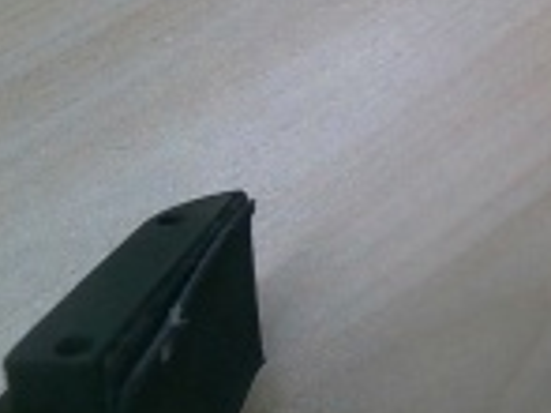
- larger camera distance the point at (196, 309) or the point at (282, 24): point at (282, 24)
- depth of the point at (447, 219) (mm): 127
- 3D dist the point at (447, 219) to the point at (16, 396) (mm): 75
